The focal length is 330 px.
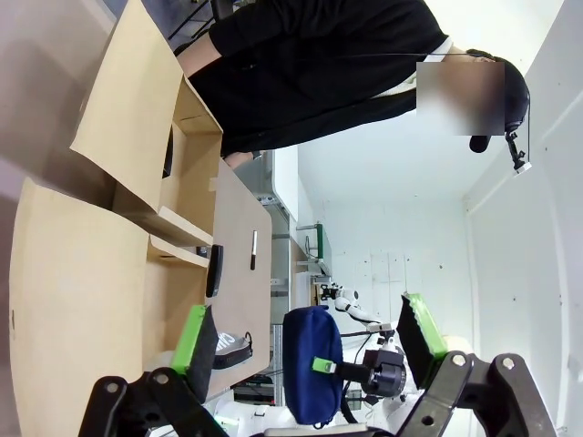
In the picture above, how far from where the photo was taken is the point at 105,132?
0.929 ft

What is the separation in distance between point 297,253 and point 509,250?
176.6cm

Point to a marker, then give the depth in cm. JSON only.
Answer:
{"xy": [253, 249], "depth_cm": 107.8}

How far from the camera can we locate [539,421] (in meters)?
0.059

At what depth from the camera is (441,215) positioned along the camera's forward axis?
330.6 cm

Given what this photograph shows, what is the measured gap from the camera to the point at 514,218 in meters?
2.229

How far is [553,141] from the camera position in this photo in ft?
5.366

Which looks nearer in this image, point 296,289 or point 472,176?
point 296,289

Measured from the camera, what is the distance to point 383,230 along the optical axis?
3417 mm

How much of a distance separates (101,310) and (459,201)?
363.7 cm

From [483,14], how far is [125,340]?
239.2 cm

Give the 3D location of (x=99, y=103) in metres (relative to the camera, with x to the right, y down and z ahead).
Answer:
(-0.183, -0.114, 0.264)

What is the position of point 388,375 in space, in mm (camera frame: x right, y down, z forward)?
(177, 277, 540)

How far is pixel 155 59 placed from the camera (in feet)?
1.241

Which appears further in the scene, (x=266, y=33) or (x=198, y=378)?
(x=266, y=33)

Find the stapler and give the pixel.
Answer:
(215, 270)

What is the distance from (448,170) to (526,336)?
164.8 cm

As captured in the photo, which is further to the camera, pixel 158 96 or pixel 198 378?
pixel 158 96

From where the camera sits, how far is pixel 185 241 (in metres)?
0.558
